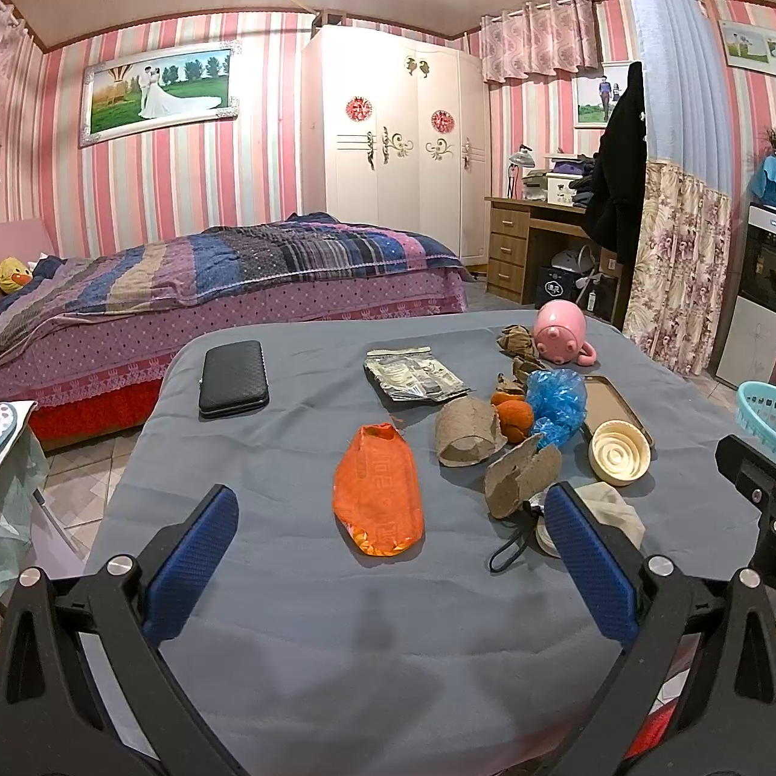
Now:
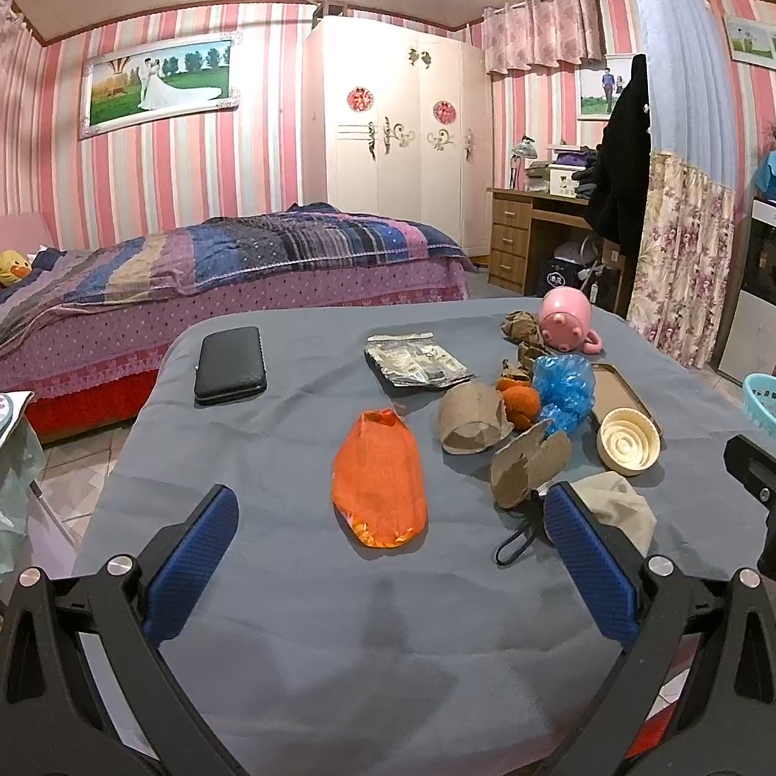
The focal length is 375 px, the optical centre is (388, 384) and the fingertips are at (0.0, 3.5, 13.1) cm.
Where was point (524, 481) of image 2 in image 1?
[516, 493]
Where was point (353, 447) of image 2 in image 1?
[353, 459]
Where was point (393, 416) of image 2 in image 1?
[391, 430]
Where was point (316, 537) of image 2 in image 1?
[317, 543]
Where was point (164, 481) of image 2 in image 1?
[169, 492]
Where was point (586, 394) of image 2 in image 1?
[578, 408]
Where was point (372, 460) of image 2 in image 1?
[371, 472]
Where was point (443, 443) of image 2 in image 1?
[440, 456]
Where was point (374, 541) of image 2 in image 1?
[373, 550]
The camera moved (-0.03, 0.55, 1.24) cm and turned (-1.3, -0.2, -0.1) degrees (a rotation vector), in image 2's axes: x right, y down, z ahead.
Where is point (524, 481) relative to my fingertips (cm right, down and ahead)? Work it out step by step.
Match in image 1: (516, 493)
Lens distortion: small
With the camera's turn undone = (516, 493) rotated by (1.3, 0.2, 0.1) degrees = (516, 484)
Disparity in x = 516 − 524 = -8 px, too small to triangulate
Depth ≈ 22.5 cm
Right of the camera ≈ 8.8 cm
Down from the camera ≈ 6.3 cm
Offset = (right, down, depth) − fingertips = (8.8, 6.3, 22.5) − (0.0, 3.5, 13.1) = (8.8, 2.8, 9.4) cm
Between the fingers? no
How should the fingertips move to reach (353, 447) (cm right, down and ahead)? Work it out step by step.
Match in image 1: (353, 459)
Lens distortion: small
With the camera's turn undone = (353, 459) rotated by (1.3, 0.2, 0.1) degrees = (354, 450)
Disparity in y = 450 − 447 = 3 px, too small to triangulate
Depth ≈ 28.9 cm
Right of the camera = (x − centre x) × depth / focal length = (353 − 388) × 28.9 / 375 = -2.7 cm
Down from the camera = (y − centre y) × depth / focal length = (447 − 384) × 28.9 / 375 = 4.9 cm
Offset = (right, down, depth) − fingertips = (-2.7, 4.9, 28.9) − (0.0, 3.5, 13.1) = (-2.7, 1.4, 15.8) cm
Between the fingers? no
